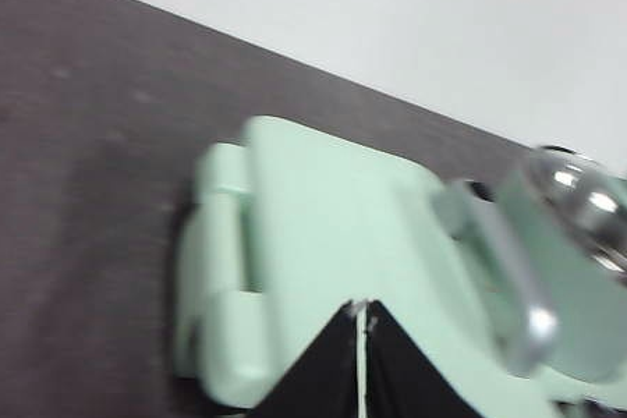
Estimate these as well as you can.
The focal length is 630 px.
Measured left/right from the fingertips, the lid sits 0.176 meters to the right.
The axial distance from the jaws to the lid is 0.292 meters.
